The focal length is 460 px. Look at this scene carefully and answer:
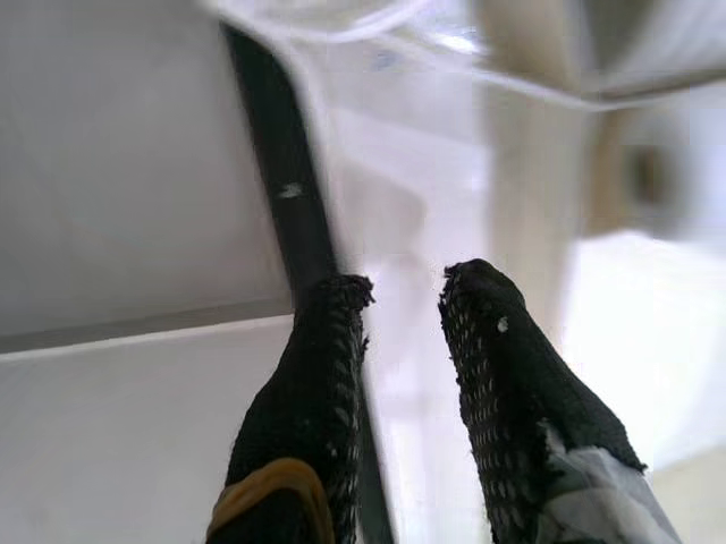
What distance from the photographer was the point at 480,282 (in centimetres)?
8.4

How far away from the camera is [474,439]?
7.2 cm

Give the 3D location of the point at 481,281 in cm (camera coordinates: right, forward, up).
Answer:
(2.2, 8.4, -0.3)

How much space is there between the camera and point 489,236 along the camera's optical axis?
4.79 inches

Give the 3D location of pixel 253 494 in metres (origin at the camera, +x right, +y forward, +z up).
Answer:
(-0.014, 0.056, -0.029)

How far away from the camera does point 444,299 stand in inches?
3.67

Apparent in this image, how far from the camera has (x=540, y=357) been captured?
6.5 cm

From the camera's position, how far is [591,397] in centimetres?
6.2

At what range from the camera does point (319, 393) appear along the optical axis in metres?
0.063

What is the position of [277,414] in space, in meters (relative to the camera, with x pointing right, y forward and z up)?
(-0.012, 0.061, -0.020)

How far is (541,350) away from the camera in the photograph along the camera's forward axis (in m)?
0.067

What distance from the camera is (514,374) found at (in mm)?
66
